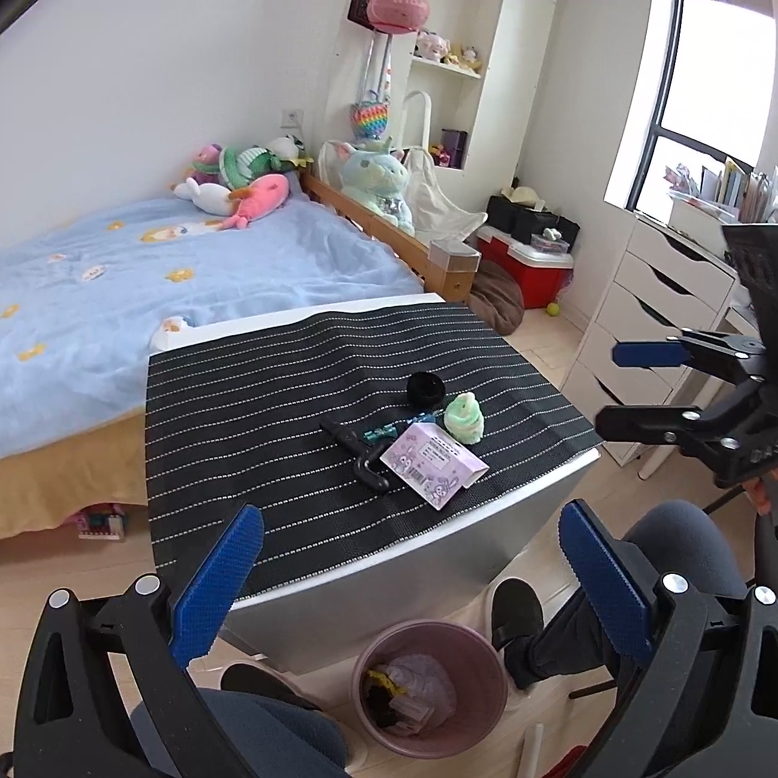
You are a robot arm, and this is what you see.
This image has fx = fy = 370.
Q1. If a point cloud filter discards everything beyond a cutoff distance, which of the red cooler at (532, 268) or the teal pen at (385, 431) could survive while the other is cut?
A1. the teal pen

Q2. Of the right or left border of the picture, which does the red cooler at (532, 268) sit away from?
A2. left

